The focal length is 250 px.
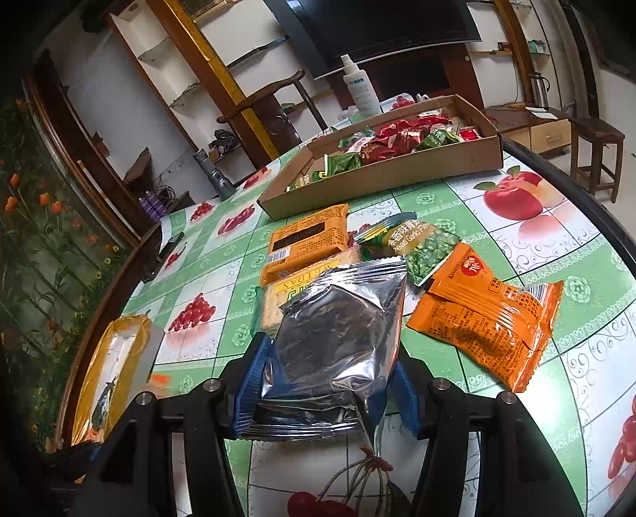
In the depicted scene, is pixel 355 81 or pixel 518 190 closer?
pixel 518 190

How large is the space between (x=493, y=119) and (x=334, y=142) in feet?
4.964

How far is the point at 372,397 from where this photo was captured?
0.085m

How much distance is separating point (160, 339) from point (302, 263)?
0.226 meters

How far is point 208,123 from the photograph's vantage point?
1.253m

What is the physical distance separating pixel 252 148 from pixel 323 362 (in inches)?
60.83

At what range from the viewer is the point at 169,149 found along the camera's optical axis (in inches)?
53.31

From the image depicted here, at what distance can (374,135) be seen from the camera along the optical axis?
1.165 ft

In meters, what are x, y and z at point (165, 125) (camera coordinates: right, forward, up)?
(-1.127, 1.226, 1.055)

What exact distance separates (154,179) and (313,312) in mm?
2055

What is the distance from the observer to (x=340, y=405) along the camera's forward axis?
3.44 inches

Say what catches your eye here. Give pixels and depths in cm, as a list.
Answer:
- orange biscuit pack (306,239): 22.6 cm
- spray bottle (360,88): 35.3 cm
- cardboard tray (382,179): 23.8 cm
- silver foil pouch (334,338): 10.3 cm

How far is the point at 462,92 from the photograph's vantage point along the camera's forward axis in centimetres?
118.5

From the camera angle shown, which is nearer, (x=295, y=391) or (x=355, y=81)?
(x=295, y=391)

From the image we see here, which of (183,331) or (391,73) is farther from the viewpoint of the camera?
(391,73)

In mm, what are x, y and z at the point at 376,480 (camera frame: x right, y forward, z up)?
(26, 88, -103)

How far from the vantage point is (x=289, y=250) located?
22.6 cm

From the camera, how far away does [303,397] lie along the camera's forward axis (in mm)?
89
